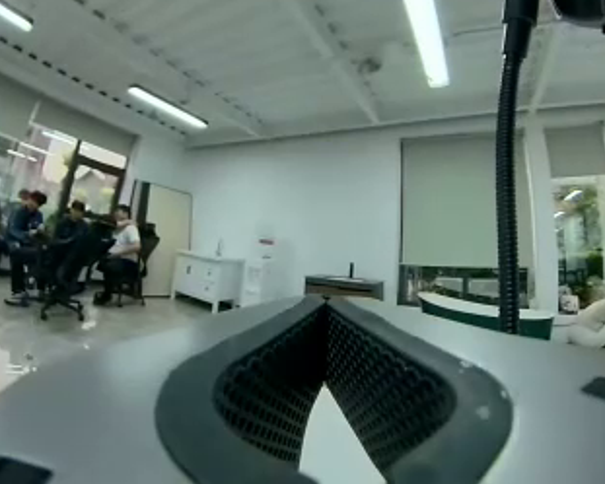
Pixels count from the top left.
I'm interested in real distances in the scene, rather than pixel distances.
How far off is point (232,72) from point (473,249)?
3.4 m
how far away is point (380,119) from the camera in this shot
3.3 m
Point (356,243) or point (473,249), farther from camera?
point (356,243)
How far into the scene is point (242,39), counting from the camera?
2.3 m
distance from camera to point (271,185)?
4.3 m
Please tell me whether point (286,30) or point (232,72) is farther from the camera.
point (232,72)
